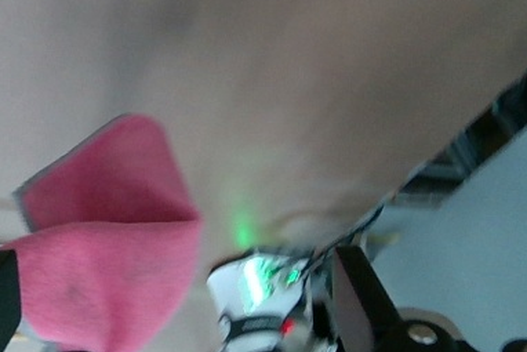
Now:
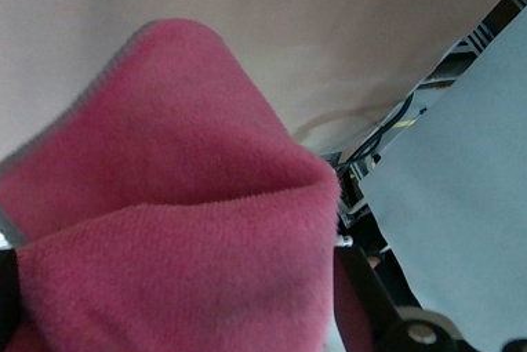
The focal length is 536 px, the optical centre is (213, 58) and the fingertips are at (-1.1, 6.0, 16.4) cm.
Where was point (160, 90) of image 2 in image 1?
[122, 156]
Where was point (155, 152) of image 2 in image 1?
[113, 192]
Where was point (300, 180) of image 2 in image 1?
[185, 217]
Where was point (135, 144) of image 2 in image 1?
[103, 185]
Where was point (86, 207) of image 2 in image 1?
[72, 216]
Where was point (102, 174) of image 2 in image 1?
[83, 198]
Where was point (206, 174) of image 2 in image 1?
[138, 208]
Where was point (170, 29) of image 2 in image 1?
[136, 121]
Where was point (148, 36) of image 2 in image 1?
[122, 122]
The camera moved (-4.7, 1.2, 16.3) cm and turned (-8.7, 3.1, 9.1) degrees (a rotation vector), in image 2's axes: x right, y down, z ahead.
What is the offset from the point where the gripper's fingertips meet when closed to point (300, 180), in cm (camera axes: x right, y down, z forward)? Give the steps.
Same point in image 1: (185, 217)
Lens distortion: small
Without the rotation = (185, 217) rotated by (8.7, -3.1, -9.1) degrees = (176, 137)
Disparity in x = 176 - 300 = -124 px
Pixels from centre = 176 - 213 = -37 px
Depth = (focal length * move right - pixels from centre * move ahead) / disparity = (536 * (-4.7) - (-37) * 16.3) / (-124) = (-2519.2 - (-603.1)) / (-124) = -1916.1 / (-124) = 15.5 cm
Right of the camera = (x - centre x) * depth / focal length = (300 - 213) * 15.5 / 536 = 2.5 cm
Down from the camera = (y - centre y) * depth / focal length = (180 - 58) * 15.5 / 536 = 3.5 cm
Offset = (right, down, depth) - fingertips = (2.5, 3.5, 15.5) - (-1.1, 6.0, 16.4) = (3.6, -2.5, -0.9) cm
Between the fingers? no
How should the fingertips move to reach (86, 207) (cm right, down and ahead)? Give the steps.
Same point in image 1: (72, 216)
Lens distortion: small
Without the rotation = (72, 216) rotated by (8.7, -3.1, -9.1) degrees = (66, 154)
Disparity in y = 154 - 207 = -53 px
Pixels from centre = 154 - 58 = 96 px
Depth = (focal length * move down - pixels from centre * move ahead) / disparity = (536 * 1.2 - 96 * 16.3) / (-53) = (643.2 - 1564.8) / (-53) = -921.6 / (-53) = 17.4 cm
Right of the camera = (x - centre x) * depth / focal length = (86 - 213) * 17.4 / 536 = -4.1 cm
Down from the camera = (y - centre y) * depth / focal length = (207 - 58) * 17.4 / 536 = 4.8 cm
Offset = (right, down, depth) - fingertips = (-4.1, 4.8, 17.4) - (-1.1, 6.0, 16.4) = (-3.0, -1.2, 1.0) cm
Between the fingers? maybe
